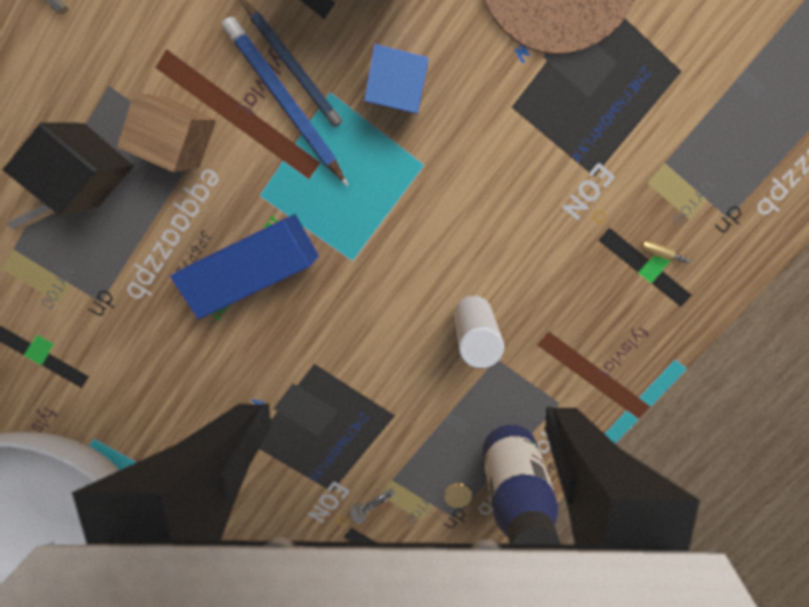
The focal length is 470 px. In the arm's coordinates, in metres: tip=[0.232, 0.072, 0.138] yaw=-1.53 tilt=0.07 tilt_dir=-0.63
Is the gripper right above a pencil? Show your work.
Pencil: at (281, 95)
Going straight down, the gripper lands at: (419, 242)
Gap right in the picture ≈ -0.082 m
Gap up in the picture ≈ 0.094 m
Picture right, in the arm's axes = (cos(yaw), sin(yaw)) = (cos(-1.53), sin(-1.53)) = (0.041, -0.999)
Picture up, in the arm's axes = (-sin(yaw), cos(yaw)) = (0.999, 0.041)
Move = gap right × picture right + gap up × picture up = -0.082 × (0.041, -0.999) + 0.094 × (0.999, 0.041) = (0.091, 0.086) m
Goal = tip + move = (0.232, 0.072) + (0.091, 0.086) = (0.323, 0.158) m
Distance to move = √(0.091² + 0.086²) = 0.125 m
Lined up (within 0.02 m)? 0.125 ≥ 0.02, so no
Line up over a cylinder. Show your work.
Cylinder: at (477, 333)
Going straight down, the gripper lands at: (419, 242)
Gap right in the picture ≈ 0.035 m
Gap up in the picture ≈ -0.041 m
Picture right, in the arm's axes = (cos(yaw), sin(yaw)) = (cos(-1.53), sin(-1.53)) = (0.041, -0.999)
Picture up, in the arm's axes = (-sin(yaw), cos(yaw)) = (0.999, 0.041)
Move = gap right × picture right + gap up × picture up = 0.035 × (0.041, -0.999) + (-0.041) × (0.999, 0.041) = (-0.040, -0.037) m
Goal = tip + move = (0.232, 0.072) + (-0.040, -0.037) = (0.192, 0.035) m
Distance to move = √((-0.040)² + (-0.037)²) = 0.054 m
Already lined up (within 0.02 m)? 0.054 ≥ 0.02, so no
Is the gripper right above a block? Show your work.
Block: at (396, 79)
Going straight down, the gripper lands at: (419, 242)
Gap right in the picture ≈ -0.012 m
Gap up in the picture ≈ 0.102 m
Picture right, in the arm's axes = (cos(yaw), sin(yaw)) = (cos(-1.53), sin(-1.53)) = (0.041, -0.999)
Picture up, in the arm's axes = (-sin(yaw), cos(yaw)) = (0.999, 0.041)
Move = gap right × picture right + gap up × picture up = -0.012 × (0.041, -0.999) + 0.102 × (0.999, 0.041) = (0.101, 0.016) m
Goal = tip + move = (0.232, 0.072) + (0.101, 0.016) = (0.333, 0.088) m
Distance to move = √(0.101² + 0.016²) = 0.102 m
Lined up (within 0.02 m)? 0.102 ≥ 0.02, so no
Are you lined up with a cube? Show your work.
Cube: at (166, 133)
Going straight down, the gripper lands at: (419, 242)
Gap right in the picture ≈ -0.141 m
Gap up in the picture ≈ 0.071 m
Picture right, in the arm's axes = (cos(yaw), sin(yaw)) = (cos(-1.53), sin(-1.53)) = (0.041, -0.999)
Picture up, in the arm's axes = (-sin(yaw), cos(yaw)) = (0.999, 0.041)
Move = gap right × picture right + gap up × picture up = -0.141 × (0.041, -0.999) + 0.071 × (0.999, 0.041) = (0.065, 0.144) m
Goal = tip + move = (0.232, 0.072) + (0.065, 0.144) = (0.297, 0.216) m
Distance to move = √(0.065² + 0.144²) = 0.158 m
Lined up (within 0.02 m)? 0.158 ≥ 0.02, so no
